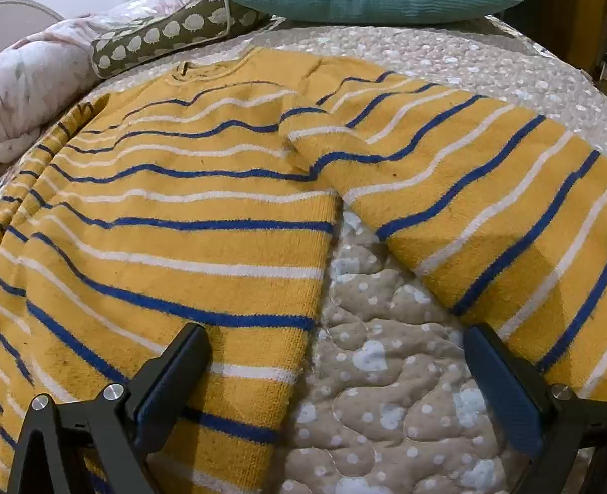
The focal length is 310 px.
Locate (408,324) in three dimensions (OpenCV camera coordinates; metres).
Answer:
(0.037, 0.028, 0.103)

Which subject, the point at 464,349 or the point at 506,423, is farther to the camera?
the point at 464,349

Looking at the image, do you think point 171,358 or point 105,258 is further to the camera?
point 105,258

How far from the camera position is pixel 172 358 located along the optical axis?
8.4cm

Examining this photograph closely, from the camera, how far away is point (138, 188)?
16.7 cm

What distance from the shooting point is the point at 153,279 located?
12.8 cm

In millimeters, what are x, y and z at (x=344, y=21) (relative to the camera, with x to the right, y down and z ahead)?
(55, -347, 381)

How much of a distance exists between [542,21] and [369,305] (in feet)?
9.99

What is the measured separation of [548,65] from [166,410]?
1.570ft

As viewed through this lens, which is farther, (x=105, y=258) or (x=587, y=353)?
(x=105, y=258)

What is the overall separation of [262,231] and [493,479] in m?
0.13

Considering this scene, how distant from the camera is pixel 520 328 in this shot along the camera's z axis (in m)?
0.09

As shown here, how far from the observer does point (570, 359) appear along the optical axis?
72 mm

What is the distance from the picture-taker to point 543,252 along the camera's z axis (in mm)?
93

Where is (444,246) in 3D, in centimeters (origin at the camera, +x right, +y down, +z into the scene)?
(5.1, 0.0, 10.5)

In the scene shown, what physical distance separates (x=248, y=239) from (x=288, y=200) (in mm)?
26

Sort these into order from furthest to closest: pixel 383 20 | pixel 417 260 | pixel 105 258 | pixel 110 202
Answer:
pixel 383 20 → pixel 110 202 → pixel 105 258 → pixel 417 260

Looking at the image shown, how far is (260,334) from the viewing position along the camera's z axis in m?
0.10

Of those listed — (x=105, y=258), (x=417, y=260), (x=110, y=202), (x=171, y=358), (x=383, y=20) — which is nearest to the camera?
(x=171, y=358)

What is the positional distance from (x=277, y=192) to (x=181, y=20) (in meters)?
0.52

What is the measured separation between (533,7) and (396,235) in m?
3.03

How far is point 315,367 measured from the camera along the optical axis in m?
0.10

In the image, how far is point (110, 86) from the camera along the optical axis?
48.9 cm
